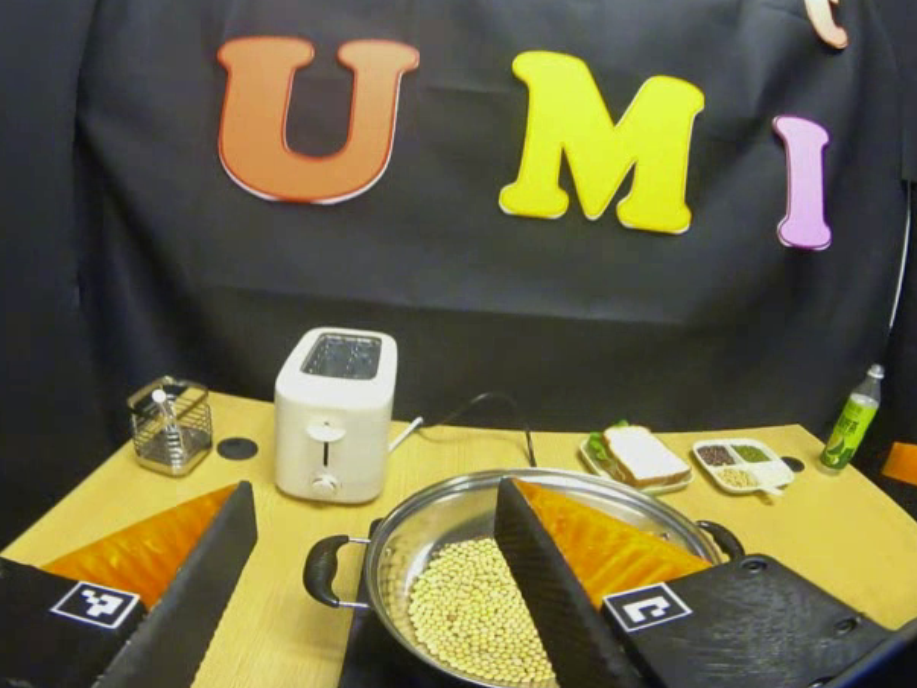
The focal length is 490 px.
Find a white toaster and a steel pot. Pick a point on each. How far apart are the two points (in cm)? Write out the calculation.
White toaster: at (338, 372), depth ≈ 52.6 cm
Steel pot: at (446, 516), depth ≈ 35.9 cm
Gap in the image plane ≈ 15.0 cm
Depth gap = 52.6 - 35.9 = 16.7 cm
Distance = sqrt(gap in the image plane^2 + depth gap^2) = sqrt(15.0^2 + 16.7^2) = 22.4 cm
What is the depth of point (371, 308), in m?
0.76
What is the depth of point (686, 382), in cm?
76.4
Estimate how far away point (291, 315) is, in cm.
75.9
